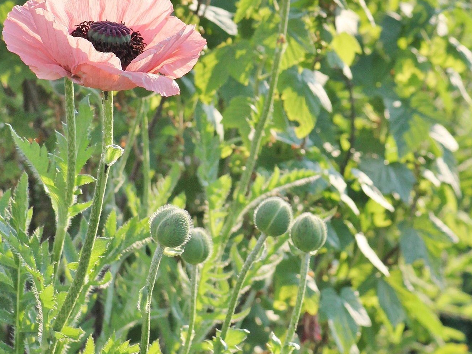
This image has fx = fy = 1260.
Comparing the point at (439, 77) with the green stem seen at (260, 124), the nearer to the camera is the green stem seen at (260, 124).
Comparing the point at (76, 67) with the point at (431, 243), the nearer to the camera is the point at (76, 67).
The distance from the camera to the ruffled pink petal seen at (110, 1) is 78.0 centimeters.
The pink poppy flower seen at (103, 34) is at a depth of 73.5 centimeters.
